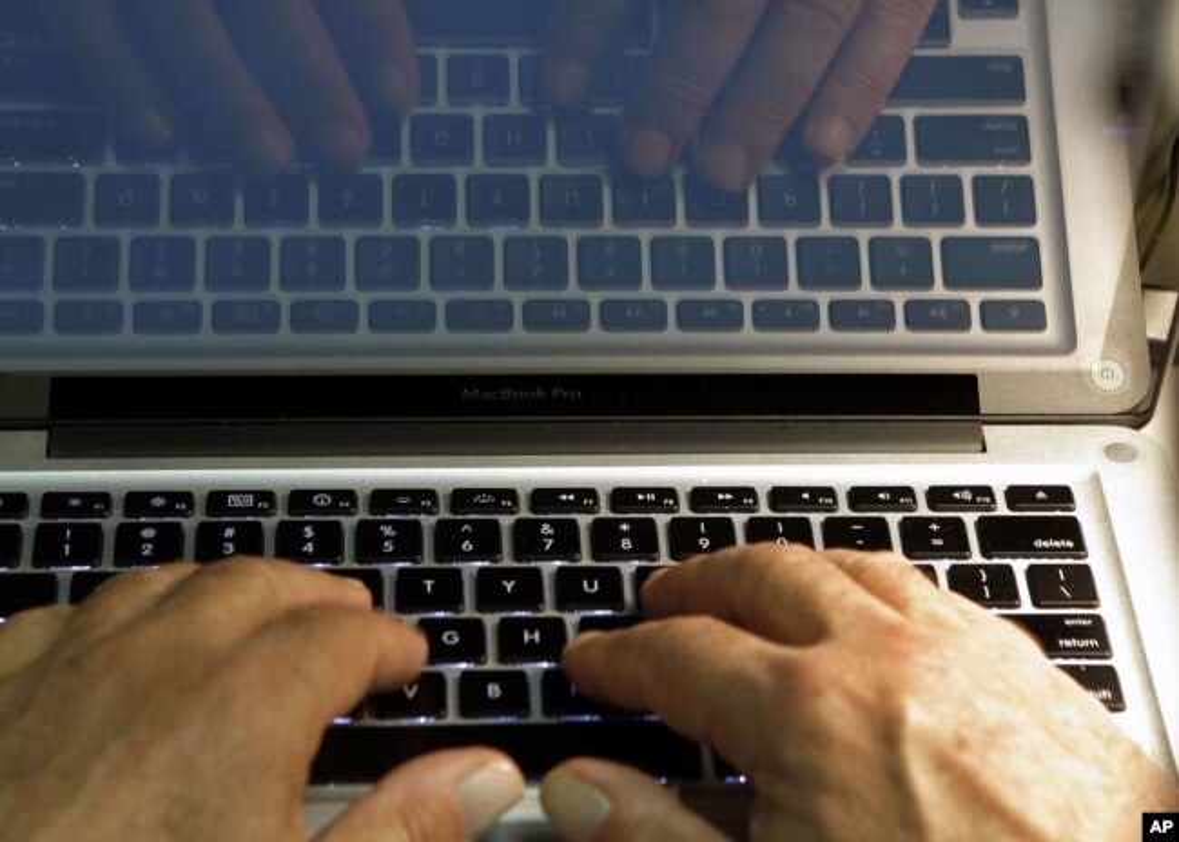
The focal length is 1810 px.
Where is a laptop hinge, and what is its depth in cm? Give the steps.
Position in the image: (499, 441)
Edges: (49, 441), (978, 434)
Apparent size = √((978 − 49)² + (441 − 434)²) = 929 px
Actual size ≈ 23.8 cm
Depth = focal length × actual size ÷ apparent size = 1810 × 23.8 ÷ 929 = 46.4 cm
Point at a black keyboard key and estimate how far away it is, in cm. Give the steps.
Position in the image: (514, 743)
Edges: (321, 750), (699, 746)
Apparent size = √((699 − 321)² + (750 − 746)²) = 378 px
Actual size ≈ 8.6 cm
Depth = focal length × actual size ÷ apparent size = 1810 × 8.6 ÷ 378 = 41.2 cm
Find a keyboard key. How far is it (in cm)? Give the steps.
Position in the image: (1031, 538)
Edges: (978, 536), (1083, 539)
Apparent size = √((1083 − 978)² + (539 − 536)²) = 105 px
Actual size ≈ 2.6 cm
Depth = focal length × actual size ÷ apparent size = 1810 × 2.6 ÷ 105 = 44.8 cm
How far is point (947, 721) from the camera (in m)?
0.379
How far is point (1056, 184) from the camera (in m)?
0.473
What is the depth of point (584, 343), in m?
0.466
